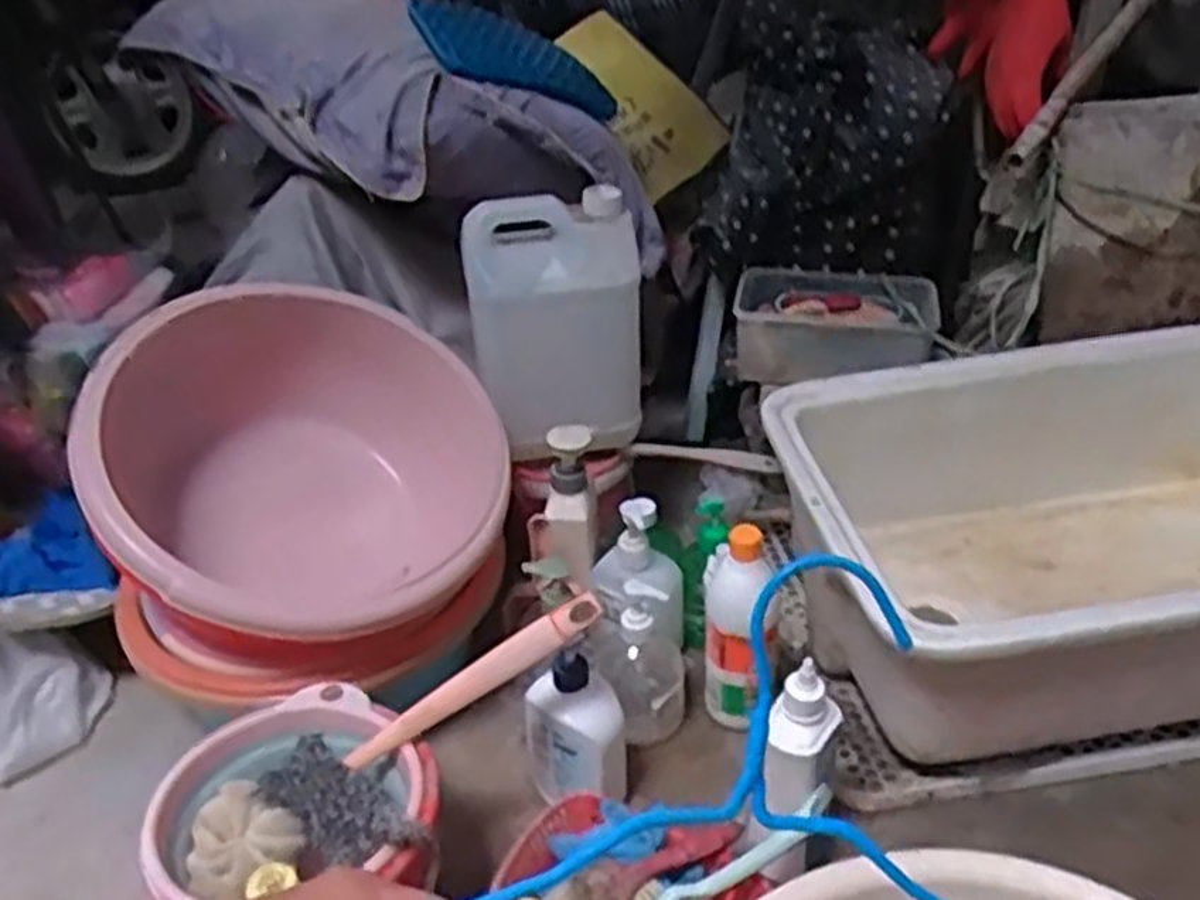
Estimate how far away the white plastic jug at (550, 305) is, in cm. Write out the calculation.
Opposite edges: (554, 196), (591, 450)
Physical span ≈ 26.2 cm
Span in the image = sqrt((591 - 554)^2 + (450 - 196)^2) = 257 px
Focal length ≈ 1030 px
Depth = focal length * physical span / span in the image = 1030 * 26.2 / 257 = 105.0 cm
